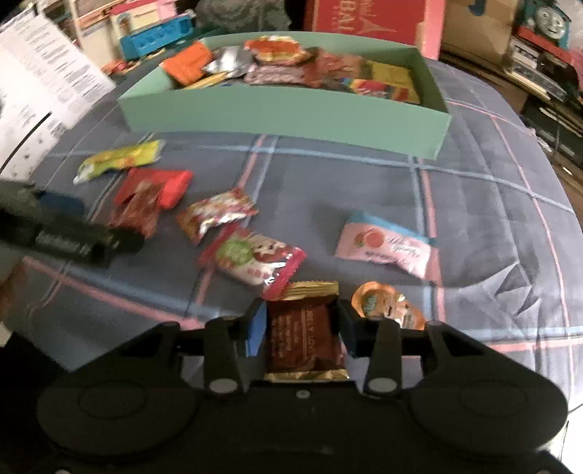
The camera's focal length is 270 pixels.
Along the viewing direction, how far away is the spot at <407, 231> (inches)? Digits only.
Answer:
8
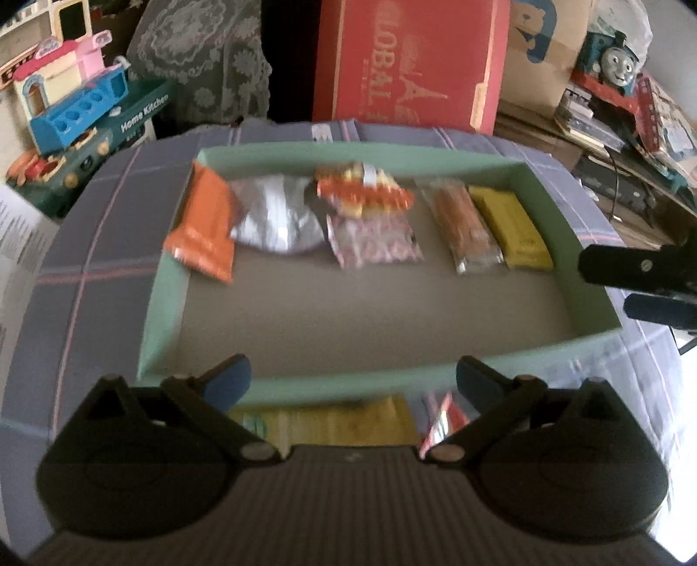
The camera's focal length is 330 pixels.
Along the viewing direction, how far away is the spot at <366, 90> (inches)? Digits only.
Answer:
20
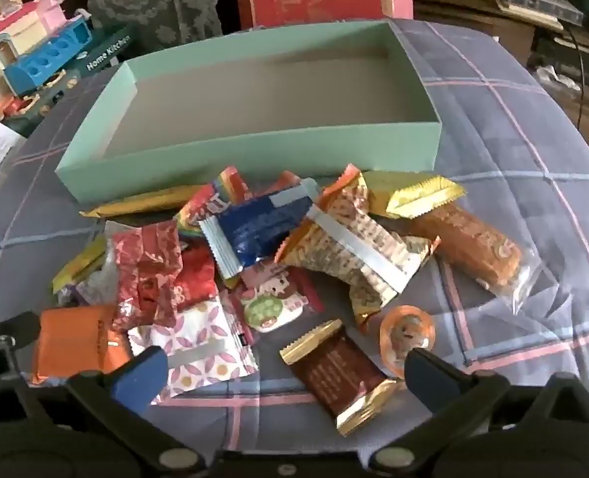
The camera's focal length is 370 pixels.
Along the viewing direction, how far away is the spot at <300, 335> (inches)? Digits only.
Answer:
10
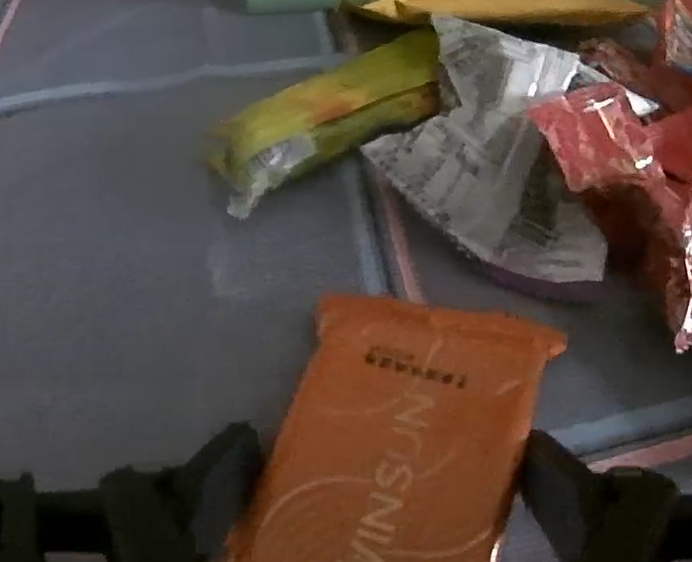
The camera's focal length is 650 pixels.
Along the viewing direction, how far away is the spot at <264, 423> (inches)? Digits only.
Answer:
7
